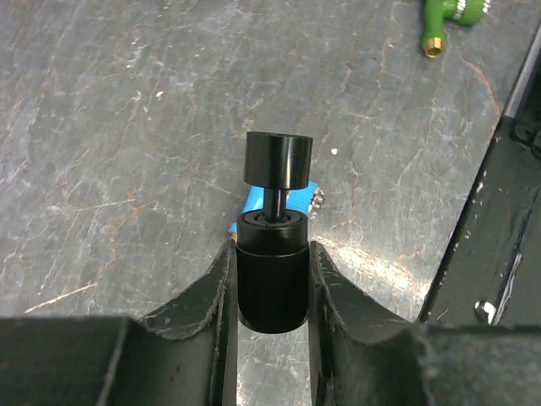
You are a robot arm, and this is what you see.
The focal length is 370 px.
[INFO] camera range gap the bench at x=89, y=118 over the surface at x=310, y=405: 2.7 inches
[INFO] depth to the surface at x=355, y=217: 14.9 inches
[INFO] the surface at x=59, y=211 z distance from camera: 14.6 inches
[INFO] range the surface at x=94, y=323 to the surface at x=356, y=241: 13.9 inches
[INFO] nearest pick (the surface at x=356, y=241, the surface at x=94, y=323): the surface at x=94, y=323
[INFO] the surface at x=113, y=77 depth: 16.3 inches
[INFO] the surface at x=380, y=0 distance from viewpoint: 17.8 inches
